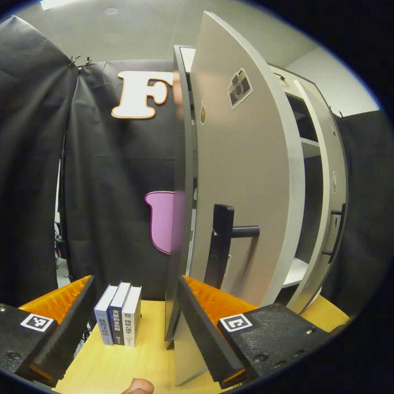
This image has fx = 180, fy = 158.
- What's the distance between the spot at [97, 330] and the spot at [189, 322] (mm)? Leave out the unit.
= 630
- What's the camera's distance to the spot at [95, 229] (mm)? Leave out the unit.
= 602
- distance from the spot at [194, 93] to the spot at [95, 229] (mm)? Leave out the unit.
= 630
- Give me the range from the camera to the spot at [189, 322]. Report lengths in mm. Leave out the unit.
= 99
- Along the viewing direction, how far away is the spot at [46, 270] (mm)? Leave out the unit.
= 414
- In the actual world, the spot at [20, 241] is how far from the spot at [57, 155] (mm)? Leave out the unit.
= 376
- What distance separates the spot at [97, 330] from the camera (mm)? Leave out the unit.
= 397
